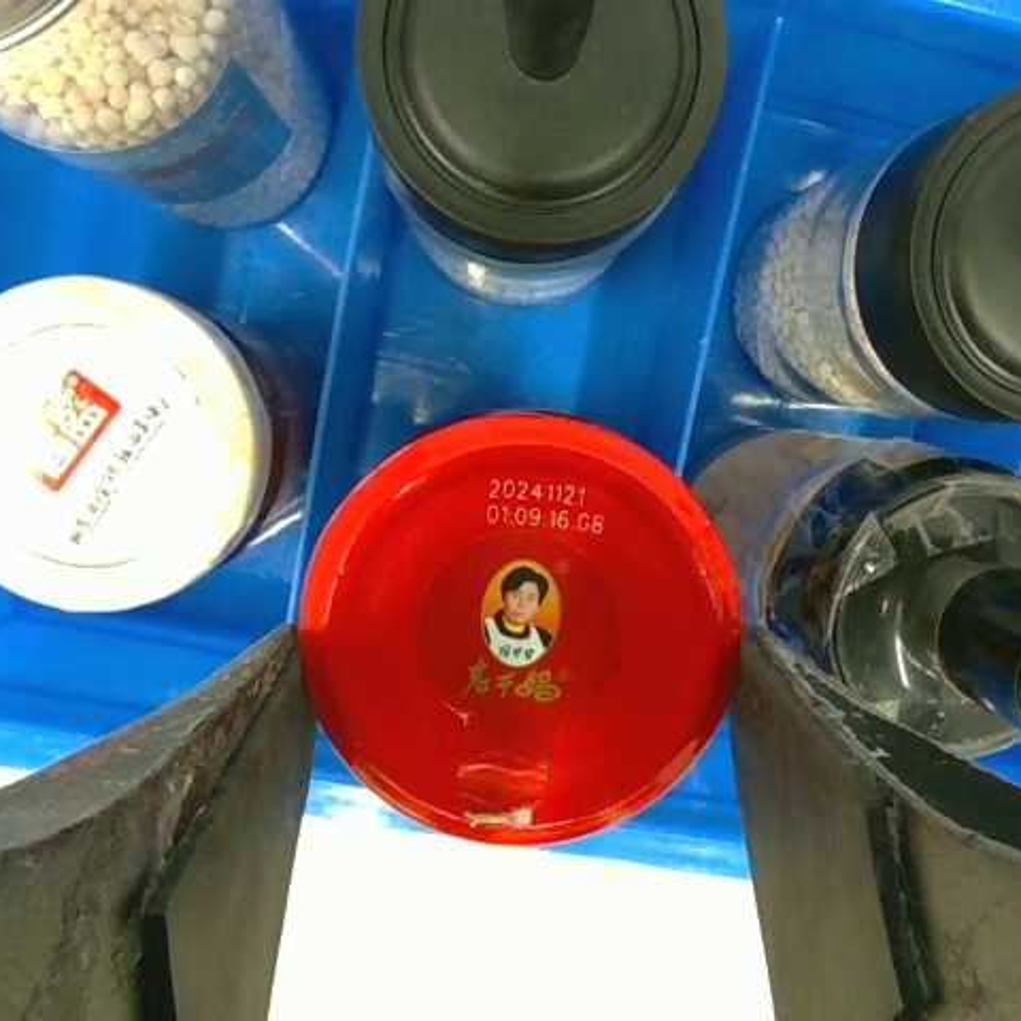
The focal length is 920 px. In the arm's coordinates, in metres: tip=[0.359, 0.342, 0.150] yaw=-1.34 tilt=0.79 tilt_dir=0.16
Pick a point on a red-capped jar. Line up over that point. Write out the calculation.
Red-capped jar: at (517, 622)
Spot straight below the gripper: (529, 643)
Gap right in the image ≈ -0.003 m
Gap up in the image ≈ 0.007 m
Image right, in the arm's axes = (cos(yaw), sin(yaw)) = (cos(-1.34), sin(-1.34)) = (0.229, -0.973)
Image up, in the arm's axes = (-sin(yaw), cos(yaw)) = (0.973, 0.229)
Move = gap right · image right + gap up · image up = -0.003 · (0.229, -0.973) + 0.007 · (0.973, 0.229) = (0.006, 0.005) m
Goal = tip + move = (0.359, 0.342) + (0.006, 0.005) = (0.365, 0.347) m
Distance to move = √(0.006² + 0.005²) = 0.008 m
Already lined up (within 0.02 m)? 0.008 < 0.02, so yes
